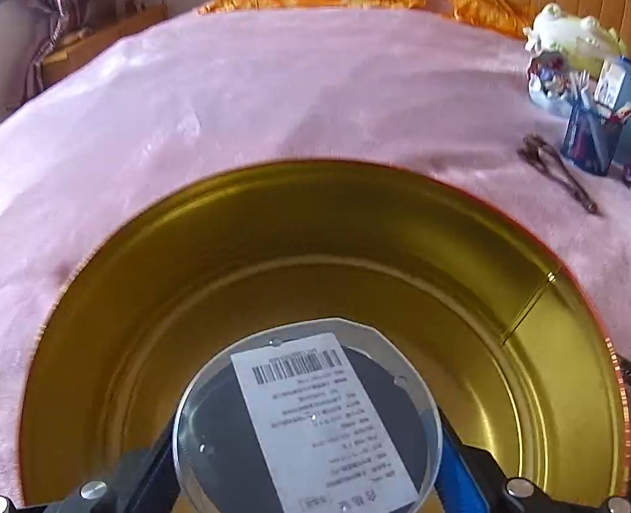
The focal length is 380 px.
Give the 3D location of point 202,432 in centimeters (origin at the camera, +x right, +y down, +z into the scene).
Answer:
(-3.1, 4.6, 8.9)

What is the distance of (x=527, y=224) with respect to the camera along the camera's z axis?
316 millimetres

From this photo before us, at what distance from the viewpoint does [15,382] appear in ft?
0.634

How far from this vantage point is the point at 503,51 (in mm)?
772

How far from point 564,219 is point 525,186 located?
2.22 inches

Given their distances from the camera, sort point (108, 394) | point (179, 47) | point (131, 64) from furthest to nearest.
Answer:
point (179, 47) > point (131, 64) > point (108, 394)

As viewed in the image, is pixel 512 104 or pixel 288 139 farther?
pixel 512 104

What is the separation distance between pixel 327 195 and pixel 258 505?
0.604 feet

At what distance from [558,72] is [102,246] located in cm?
80.2

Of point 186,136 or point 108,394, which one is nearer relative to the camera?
point 108,394

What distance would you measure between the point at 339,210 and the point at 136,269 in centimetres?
12.8

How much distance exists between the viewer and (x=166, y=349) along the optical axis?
0.219m

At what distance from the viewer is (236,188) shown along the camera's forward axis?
0.213m

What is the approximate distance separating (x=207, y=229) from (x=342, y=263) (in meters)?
0.098

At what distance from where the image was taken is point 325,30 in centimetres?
77.8

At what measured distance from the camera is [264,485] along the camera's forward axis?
77 millimetres

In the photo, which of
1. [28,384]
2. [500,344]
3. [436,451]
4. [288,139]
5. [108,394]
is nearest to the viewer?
[436,451]

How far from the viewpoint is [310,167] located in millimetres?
216

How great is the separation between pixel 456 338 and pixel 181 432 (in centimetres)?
19.3

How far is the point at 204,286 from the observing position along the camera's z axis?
24.5cm

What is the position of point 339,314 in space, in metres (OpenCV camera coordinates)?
(0.016, 0.038, 0.243)

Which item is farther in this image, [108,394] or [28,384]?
[108,394]

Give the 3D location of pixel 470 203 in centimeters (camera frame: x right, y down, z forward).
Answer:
(8.8, -3.3, 20.0)
